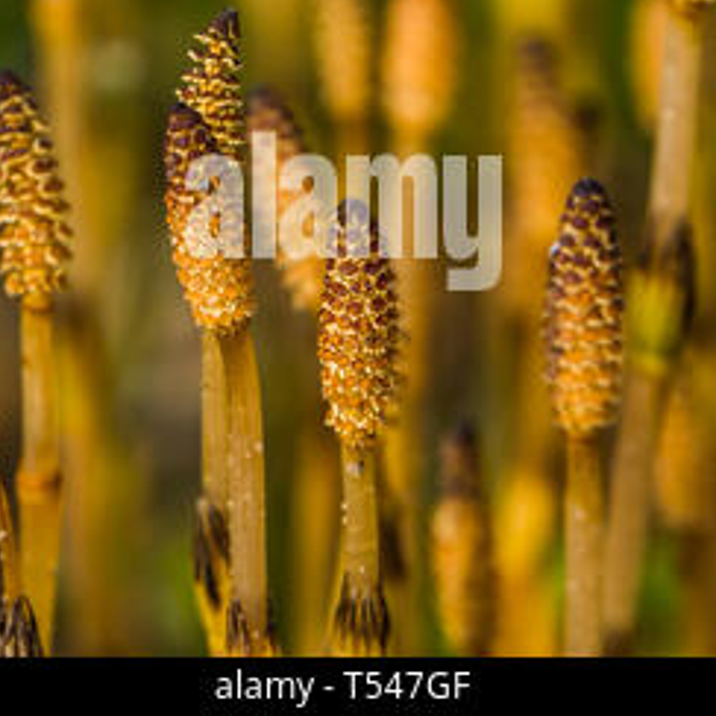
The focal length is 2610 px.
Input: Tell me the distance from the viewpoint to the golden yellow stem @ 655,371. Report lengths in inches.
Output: approximately 11.3 in
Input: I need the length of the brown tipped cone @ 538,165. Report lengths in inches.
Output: approximately 1.3 in
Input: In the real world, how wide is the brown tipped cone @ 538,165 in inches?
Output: approximately 0.3 in
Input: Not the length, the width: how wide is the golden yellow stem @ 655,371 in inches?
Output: approximately 0.2 in
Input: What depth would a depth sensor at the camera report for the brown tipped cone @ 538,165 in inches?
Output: approximately 12.4 in
